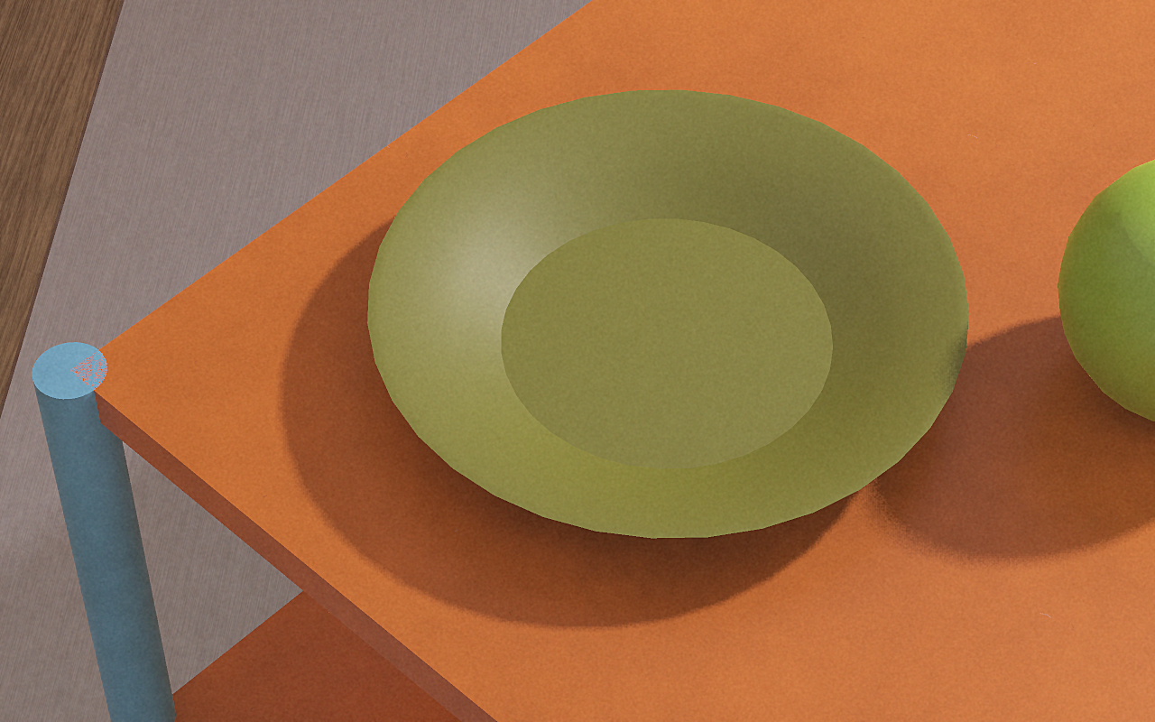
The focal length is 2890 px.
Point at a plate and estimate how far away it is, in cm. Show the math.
Pixel: (668, 313)
Opposite edges: (368, 314), (968, 314)
Apparent span = 968 - 368 = 600 px
Actual span ~ 15.6 cm
Distance from the camera = focal length * actual span / apparent span = 2890 * 15.6 / 600 = 75.1 cm
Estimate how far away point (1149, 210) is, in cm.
71.5
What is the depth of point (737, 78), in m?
0.837
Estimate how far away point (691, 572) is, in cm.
72.1
